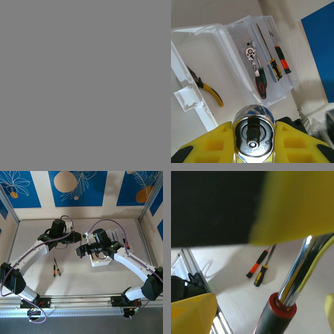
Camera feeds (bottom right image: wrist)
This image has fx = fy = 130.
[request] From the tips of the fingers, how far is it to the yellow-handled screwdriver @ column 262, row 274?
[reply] Approximately 27cm.
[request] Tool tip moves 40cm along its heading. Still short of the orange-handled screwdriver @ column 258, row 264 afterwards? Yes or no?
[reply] No.
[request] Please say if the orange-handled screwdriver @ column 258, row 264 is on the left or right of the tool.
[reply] Left.
